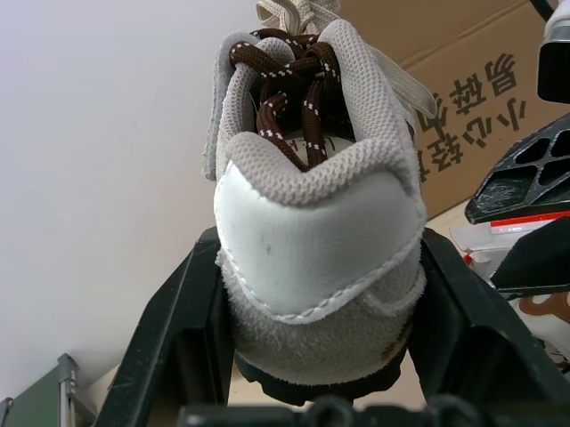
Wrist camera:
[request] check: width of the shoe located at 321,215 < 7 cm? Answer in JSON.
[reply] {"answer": true}
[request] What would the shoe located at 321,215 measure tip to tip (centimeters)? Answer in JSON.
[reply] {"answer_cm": 8.5}
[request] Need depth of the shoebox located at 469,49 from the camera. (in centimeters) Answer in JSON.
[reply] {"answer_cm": 45.2}
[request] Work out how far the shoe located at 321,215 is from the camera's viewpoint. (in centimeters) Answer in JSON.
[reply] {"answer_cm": 5.5}
